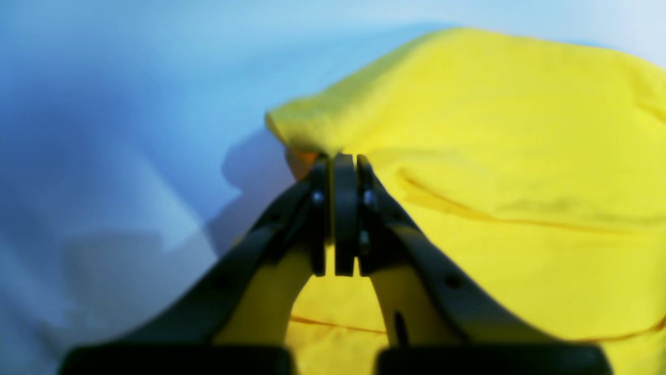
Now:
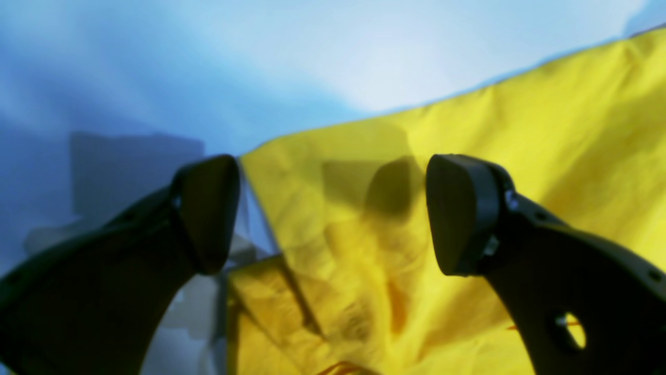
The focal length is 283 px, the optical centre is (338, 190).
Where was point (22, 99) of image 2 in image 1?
[122, 144]
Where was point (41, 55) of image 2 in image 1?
[141, 120]
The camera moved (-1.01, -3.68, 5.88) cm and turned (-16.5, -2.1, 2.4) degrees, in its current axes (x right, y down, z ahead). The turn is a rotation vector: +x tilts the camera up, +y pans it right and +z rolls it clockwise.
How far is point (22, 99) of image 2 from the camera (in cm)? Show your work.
In image 1: (122, 144)
Lens distortion: too large to triangulate
Estimated depth ≈ 10.3 cm
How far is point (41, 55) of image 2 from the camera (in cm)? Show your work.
In image 1: (141, 120)
Lens distortion: too large to triangulate
Estimated depth ≈ 10.0 cm
